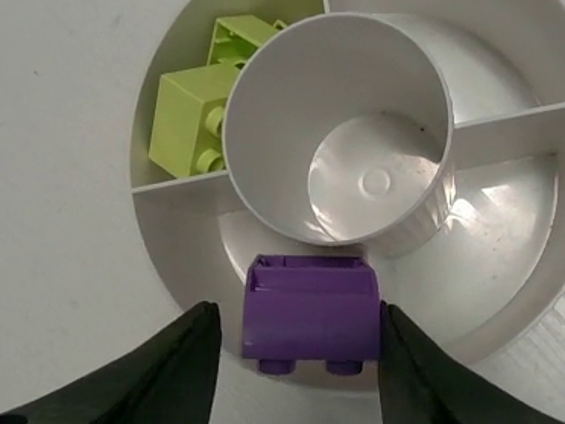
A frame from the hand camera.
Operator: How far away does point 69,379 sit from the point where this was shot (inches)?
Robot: approximately 12.0 inches
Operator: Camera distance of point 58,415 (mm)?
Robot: approximately 80 millimetres
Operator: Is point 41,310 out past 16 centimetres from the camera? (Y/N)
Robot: Y
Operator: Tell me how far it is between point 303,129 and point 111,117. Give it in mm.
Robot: approximately 144 millimetres
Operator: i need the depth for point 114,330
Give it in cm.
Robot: approximately 30.0 centimetres
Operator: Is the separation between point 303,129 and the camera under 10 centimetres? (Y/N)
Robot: N
